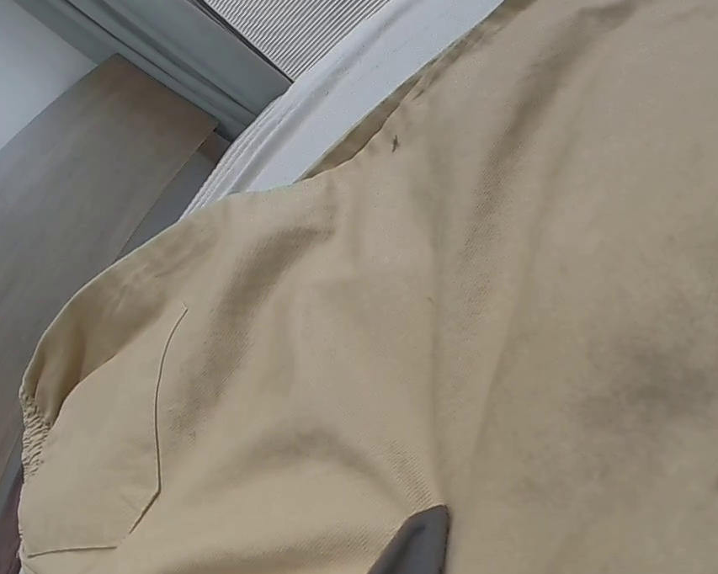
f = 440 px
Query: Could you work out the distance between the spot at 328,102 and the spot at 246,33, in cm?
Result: roughly 93.1 centimetres
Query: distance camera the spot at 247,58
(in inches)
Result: The camera is 44.7 inches from the spot at 247,58.
